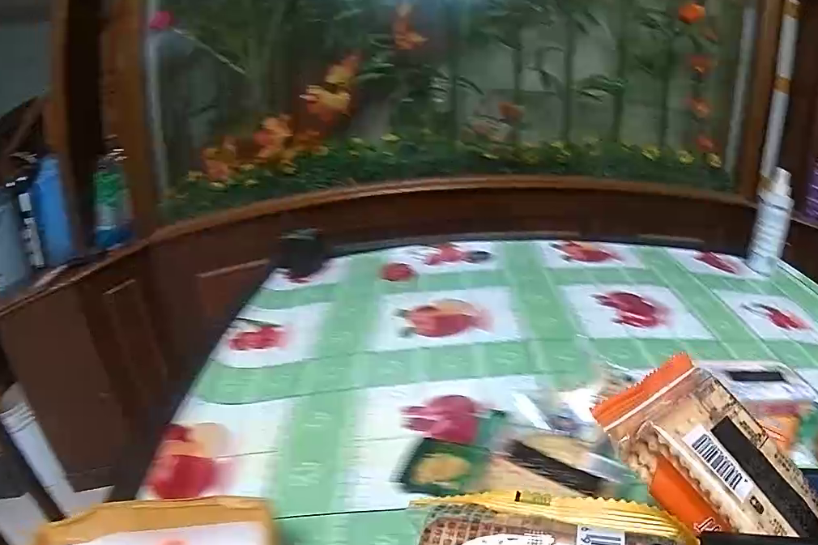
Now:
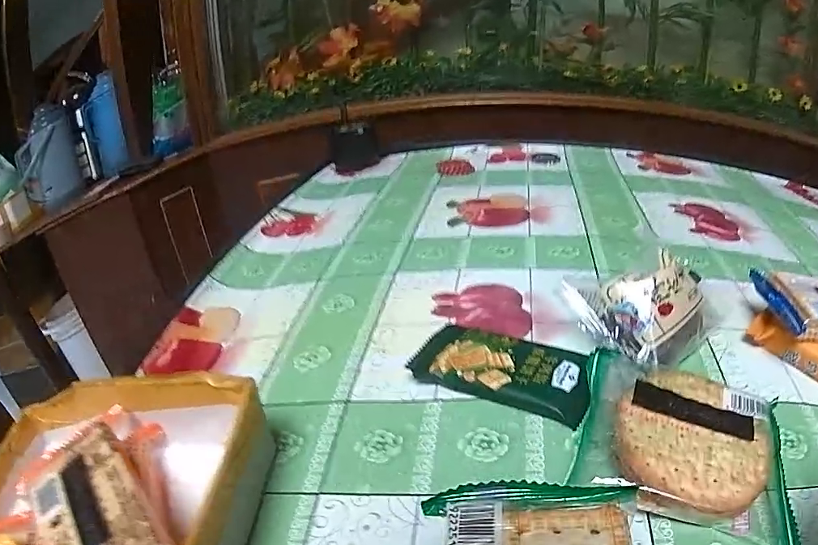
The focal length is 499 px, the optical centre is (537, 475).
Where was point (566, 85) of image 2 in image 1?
[487, 166]
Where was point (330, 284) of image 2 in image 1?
[305, 400]
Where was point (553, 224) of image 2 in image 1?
[494, 329]
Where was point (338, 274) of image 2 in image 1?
[310, 389]
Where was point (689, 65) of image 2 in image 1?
[603, 135]
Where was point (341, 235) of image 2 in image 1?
[305, 348]
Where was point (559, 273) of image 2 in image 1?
[506, 379]
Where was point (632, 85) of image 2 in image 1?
[550, 162]
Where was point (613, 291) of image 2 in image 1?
[554, 398]
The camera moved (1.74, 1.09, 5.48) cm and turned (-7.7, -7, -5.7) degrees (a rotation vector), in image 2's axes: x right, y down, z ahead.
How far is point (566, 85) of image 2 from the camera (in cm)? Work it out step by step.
In image 1: (487, 166)
Lens distortion: too large to triangulate
Depth ≈ 95.7 cm
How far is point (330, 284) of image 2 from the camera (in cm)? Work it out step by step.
In image 1: (305, 400)
Lens distortion: too large to triangulate
Depth ≈ 31.1 cm
